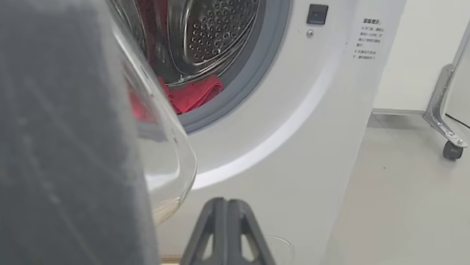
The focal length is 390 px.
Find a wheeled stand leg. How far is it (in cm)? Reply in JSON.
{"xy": [455, 146], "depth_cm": 102.3}
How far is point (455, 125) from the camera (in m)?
1.200
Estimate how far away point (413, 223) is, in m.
0.809
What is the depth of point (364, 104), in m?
0.440
